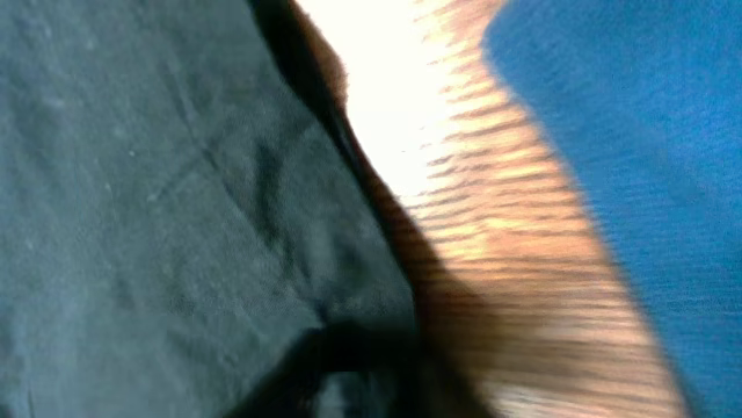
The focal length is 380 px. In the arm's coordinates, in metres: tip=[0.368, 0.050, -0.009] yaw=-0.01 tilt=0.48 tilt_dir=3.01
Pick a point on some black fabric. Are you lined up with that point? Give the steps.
Black fabric: at (206, 295)
Going straight down, the gripper lands at: (366, 345)
Error right in the image: about -0.049 m
Error up in the image: about 0.004 m
Image right, in the arm's axes = (cos(yaw), sin(yaw)) = (cos(-0.01), sin(-0.01)) = (1.000, -0.010)
Image up, in the arm's axes = (-sin(yaw), cos(yaw)) = (0.010, 1.000)
Move = error right * image right + error up * image up = -0.049 * (1.000, -0.010) + 0.004 * (0.010, 1.000) = (-0.049, 0.004) m
Target = tip + move = (0.368, 0.050) + (-0.049, 0.004) = (0.319, 0.054) m
Length of the move = sqrt((-0.049)^2 + 0.004^2) = 0.049 m
Lined up (within 0.02 m)? 0.049 >= 0.02, so no
